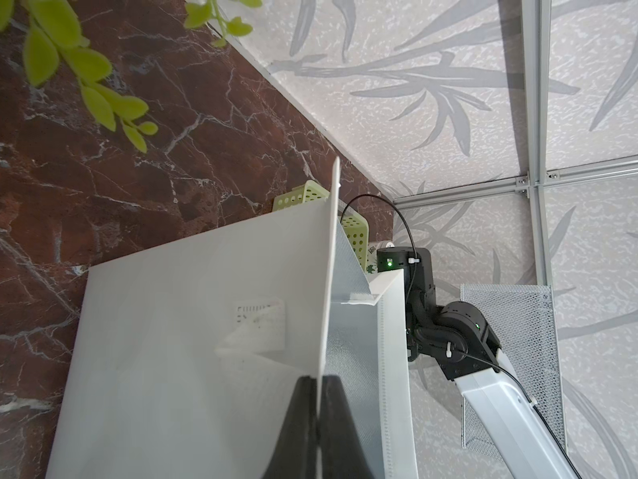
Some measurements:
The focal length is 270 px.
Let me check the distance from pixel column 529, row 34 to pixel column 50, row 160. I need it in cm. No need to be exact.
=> ~59 centimeters
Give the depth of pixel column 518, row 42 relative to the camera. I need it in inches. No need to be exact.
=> ~17 inches
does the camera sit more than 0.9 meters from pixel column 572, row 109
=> no
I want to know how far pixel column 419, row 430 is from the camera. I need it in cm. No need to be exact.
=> ~75 centimeters
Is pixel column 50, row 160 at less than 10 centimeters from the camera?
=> no
